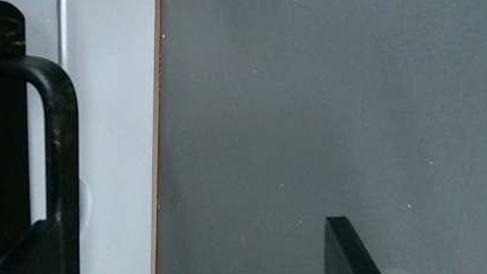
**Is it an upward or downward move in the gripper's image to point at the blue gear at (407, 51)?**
Blue gear not found.

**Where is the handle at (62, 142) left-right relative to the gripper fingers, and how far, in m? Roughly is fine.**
0.05 meters to the left.

